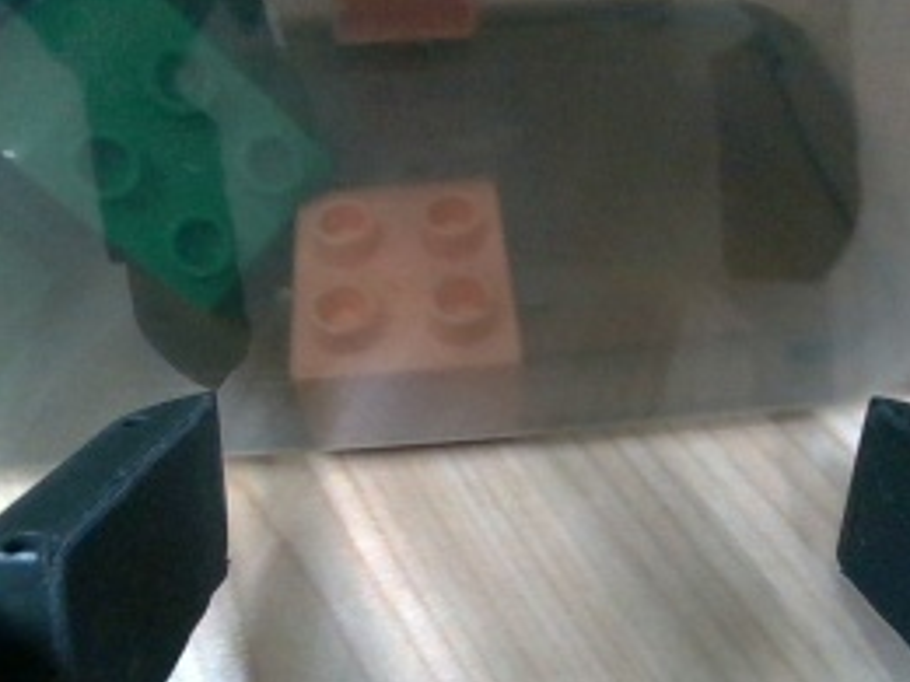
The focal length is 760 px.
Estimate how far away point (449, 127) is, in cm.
7.0
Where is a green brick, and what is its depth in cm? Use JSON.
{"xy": [180, 159], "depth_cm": 7.1}
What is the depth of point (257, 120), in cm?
6.8
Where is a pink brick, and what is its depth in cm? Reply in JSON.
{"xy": [407, 281], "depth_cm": 7.6}
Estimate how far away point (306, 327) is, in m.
0.08
